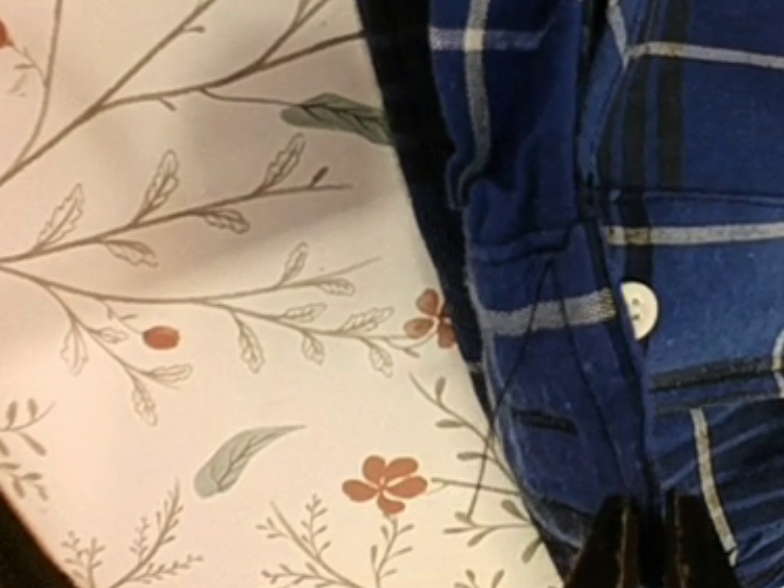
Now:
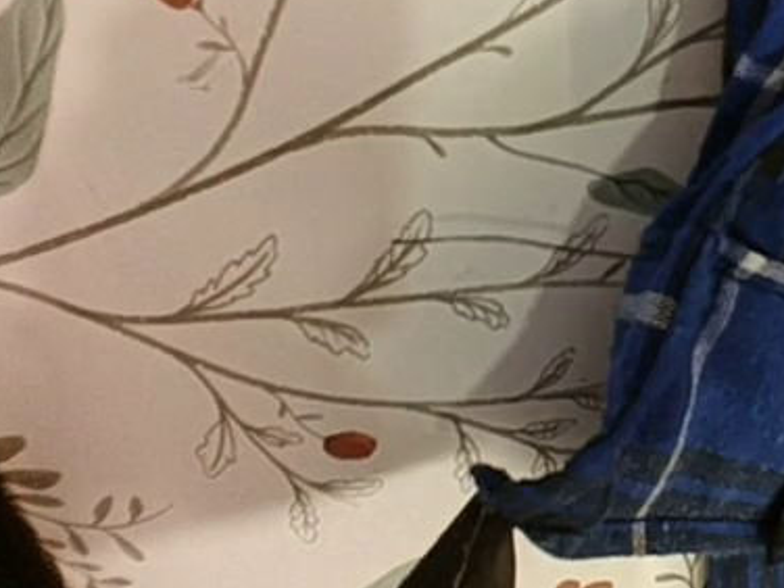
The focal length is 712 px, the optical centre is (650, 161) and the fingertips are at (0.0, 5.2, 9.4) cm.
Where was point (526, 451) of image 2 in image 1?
[293, 334]
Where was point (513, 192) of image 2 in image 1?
[229, 128]
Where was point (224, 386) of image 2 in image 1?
[70, 300]
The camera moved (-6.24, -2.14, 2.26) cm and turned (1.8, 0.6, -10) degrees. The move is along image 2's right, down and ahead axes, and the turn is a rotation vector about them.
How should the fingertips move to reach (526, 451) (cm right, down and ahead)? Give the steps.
Same point in image 1: (293, 334)
Lens distortion: too large to triangulate
Estimated depth ~ 11.2 cm
Right of the camera ~ -2.1 cm
Down from the camera ~ 4.9 cm
Offset = (right, down, depth) - fingertips = (-2.1, 4.9, 11.2) - (0.0, 5.2, 9.4) = (-2.1, -0.3, 1.8) cm
Between the fingers? no
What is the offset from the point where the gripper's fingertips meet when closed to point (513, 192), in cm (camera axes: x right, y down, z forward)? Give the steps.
Same point in image 1: (229, 128)
Lens distortion: too large to triangulate
Estimated depth ~ 9.9 cm
Right of the camera = (x - centre x) * depth / focal length = (513 - 650) * 9.9 / 712 = -1.9 cm
Down from the camera = (y - centre y) * depth / focal length = (192 - 161) * 9.9 / 712 = 0.4 cm
Offset = (right, down, depth) - fingertips = (-1.9, 0.4, 9.9) - (0.0, 5.2, 9.4) = (-1.9, -4.8, 0.5) cm
Between the fingers? no
